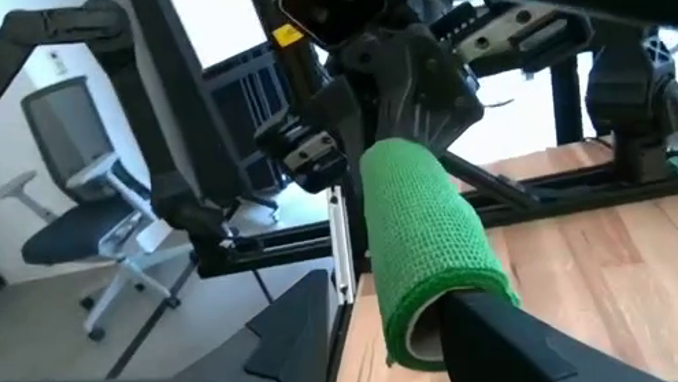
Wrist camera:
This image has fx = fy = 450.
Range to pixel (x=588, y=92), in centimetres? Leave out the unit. 48.8
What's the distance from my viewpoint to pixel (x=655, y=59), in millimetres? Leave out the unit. 451
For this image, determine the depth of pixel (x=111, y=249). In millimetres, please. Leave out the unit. 2047
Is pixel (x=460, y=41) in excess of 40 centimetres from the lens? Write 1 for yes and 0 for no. 0
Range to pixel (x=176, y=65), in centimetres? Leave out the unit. 261.0
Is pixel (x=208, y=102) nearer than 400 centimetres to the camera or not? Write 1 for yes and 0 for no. 1
